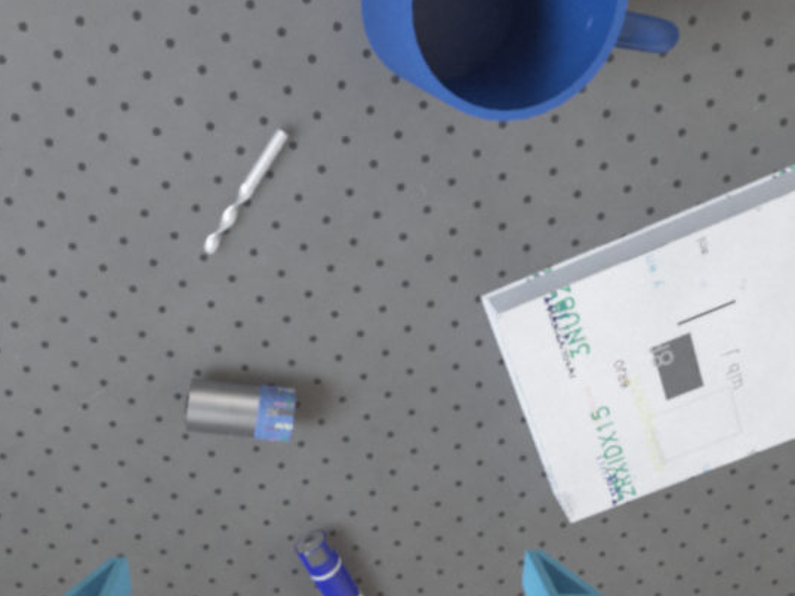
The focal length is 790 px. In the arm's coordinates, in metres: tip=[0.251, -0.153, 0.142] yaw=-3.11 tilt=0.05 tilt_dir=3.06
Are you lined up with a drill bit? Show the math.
Drill bit: pixel (247, 187)
Where the gripper would land: (294, 246)
Error right in the image ≈ -0.020 m
Error up in the image ≈ 0.030 m
Image right, in the arm's axes = (cos(yaw), sin(yaw)) = (cos(-3.11), sin(-3.11)) = (-1.000, -0.032)
Image up, in the arm's axes = (-sin(yaw), cos(yaw)) = (0.032, -1.000)
Move = error right * image right + error up * image up = -0.020 * (-1.000, -0.032) + 0.030 * (0.032, -1.000) = (0.021, -0.029) m
New position = tip + move = (0.251, -0.153) + (0.021, -0.029) = (0.272, -0.182) m
Distance to move = sqrt(0.021^2 + (-0.029)^2) = 0.036 m
Lined up (within 0.02 m)? 0.036 >= 0.02, so no
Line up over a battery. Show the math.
Battery: pixel (240, 410)
Where the gripper would land: (294, 246)
Error right in the image ≈ -0.028 m
Error up in the image ≈ -0.071 m
Image right, in the arm's axes = (cos(yaw), sin(yaw)) = (cos(-3.11), sin(-3.11)) = (-1.000, -0.032)
Image up, in the arm's axes = (-sin(yaw), cos(yaw)) = (0.032, -1.000)
Move = error right * image right + error up * image up = -0.028 * (-1.000, -0.032) + (-0.071) * (0.032, -1.000) = (0.026, 0.072) m
New position = tip + move = (0.251, -0.153) + (0.026, 0.072) = (0.277, -0.081) m
Distance to move = sqrt(0.026^2 + 0.072^2) = 0.077 m
Already lined up (within 0.02 m)? 0.077 >= 0.02, so no
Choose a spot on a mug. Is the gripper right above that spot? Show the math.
Mug: pixel (505, 45)
Where the gripper would land: (294, 246)
Error right in the image ≈ 0.089 m
Error up in the image ≈ 0.085 m
Image right, in the arm's axes = (cos(yaw), sin(yaw)) = (cos(-3.11), sin(-3.11)) = (-1.000, -0.032)
Image up, in the arm's axes = (-sin(yaw), cos(yaw)) = (0.032, -1.000)
Move = error right * image right + error up * image up = 0.089 * (-1.000, -0.032) + 0.085 * (0.032, -1.000) = (-0.086, -0.088) m
New position = tip + move = (0.251, -0.153) + (-0.086, -0.088) = (0.165, -0.241) m
Distance to move = sqrt((-0.086)^2 + (-0.088)^2) = 0.123 m
Lined up (within 0.02 m)? 0.123 >= 0.02, so no
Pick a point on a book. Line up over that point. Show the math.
Book: pixel (659, 348)
Where the gripper would land: (294, 246)
Error right in the image ≈ 0.167 m
Error up in the image ≈ -0.047 m
Image right, in the arm's axes = (cos(yaw), sin(yaw)) = (cos(-3.11), sin(-3.11)) = (-1.000, -0.032)
Image up, in the arm's axes = (-sin(yaw), cos(yaw)) = (0.032, -1.000)
Move = error right * image right + error up * image up = 0.167 * (-1.000, -0.032) + (-0.047) * (0.032, -1.000) = (-0.169, 0.042) m
New position = tip + move = (0.251, -0.153) + (-0.169, 0.042) = (0.082, -0.111) m
Distance to move = sqrt((-0.169)^2 + 0.042^2) = 0.174 m
Already lined up (within 0.02 m)? 0.174 >= 0.02, so no
